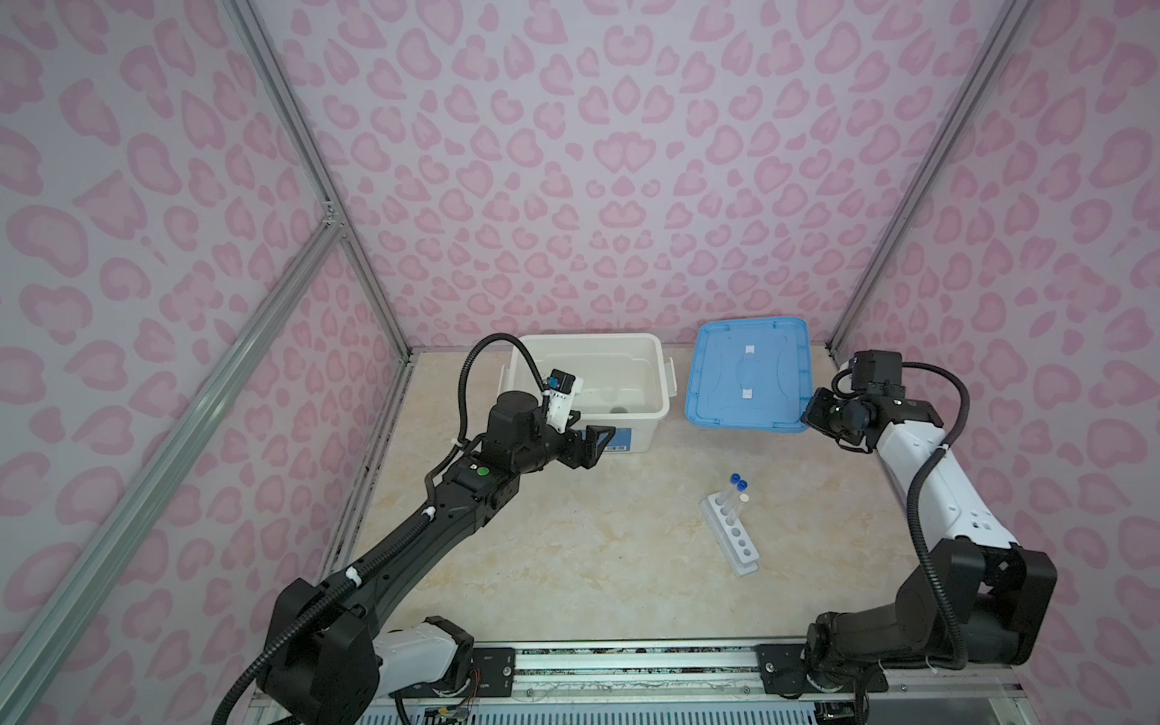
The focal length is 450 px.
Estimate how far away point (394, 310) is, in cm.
116.6
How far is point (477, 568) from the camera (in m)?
0.86
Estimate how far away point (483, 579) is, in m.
0.85
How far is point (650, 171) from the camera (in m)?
0.91
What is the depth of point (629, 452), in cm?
100.6
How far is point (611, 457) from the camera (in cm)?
101.0
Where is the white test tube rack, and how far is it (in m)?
(744, 557), 0.827 m
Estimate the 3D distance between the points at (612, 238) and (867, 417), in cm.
65.4
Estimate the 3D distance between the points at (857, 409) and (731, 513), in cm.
33.0
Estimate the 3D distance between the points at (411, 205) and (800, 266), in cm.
89.3
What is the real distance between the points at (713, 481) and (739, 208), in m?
0.59
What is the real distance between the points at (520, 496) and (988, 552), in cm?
74.9
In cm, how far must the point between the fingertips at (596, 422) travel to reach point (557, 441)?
11.6
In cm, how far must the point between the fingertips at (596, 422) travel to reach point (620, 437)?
17.3
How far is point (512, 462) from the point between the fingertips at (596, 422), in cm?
21.5
